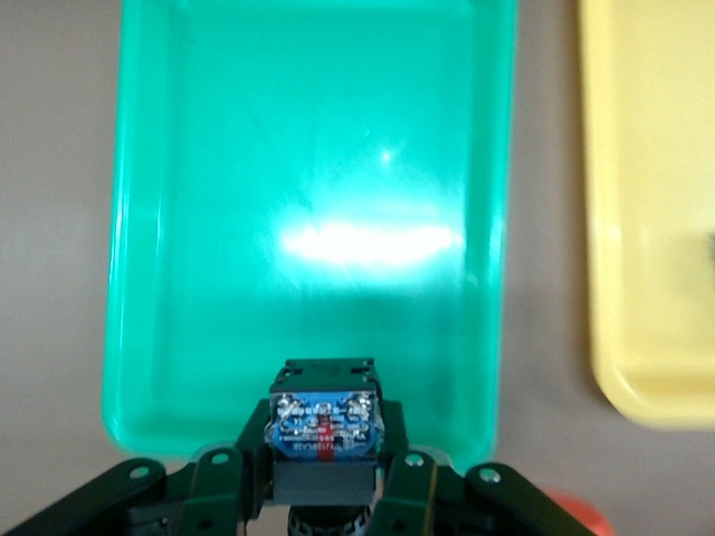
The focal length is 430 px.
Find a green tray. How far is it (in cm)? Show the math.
Position in the image: (311, 181)
Edge pixels: (113, 217), (503, 236)
Span in pixels = √((503 - 113)² + (236 - 217)²) = 390 px
Real span ≈ 24.7 cm
Depth = focal length · real span / span in pixels = 430 · 24.7 / 390 = 27.2 cm
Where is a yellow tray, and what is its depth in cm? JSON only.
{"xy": [649, 49], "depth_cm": 28.3}
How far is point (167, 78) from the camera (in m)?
0.298
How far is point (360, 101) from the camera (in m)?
0.294
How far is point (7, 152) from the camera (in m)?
0.308
